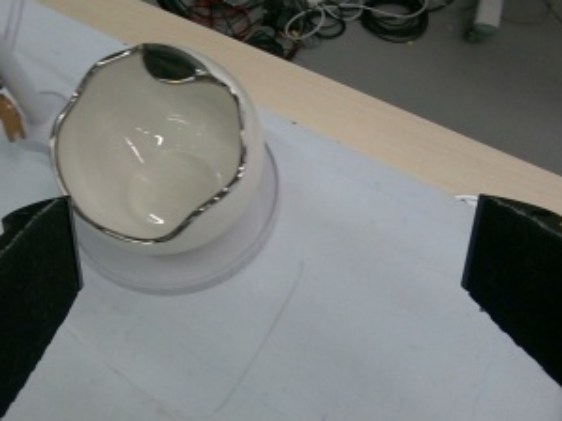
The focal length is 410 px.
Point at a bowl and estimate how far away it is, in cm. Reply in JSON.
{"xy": [156, 138], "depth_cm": 31.6}
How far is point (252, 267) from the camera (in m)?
0.30
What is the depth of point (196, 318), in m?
0.28
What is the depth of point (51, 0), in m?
0.49
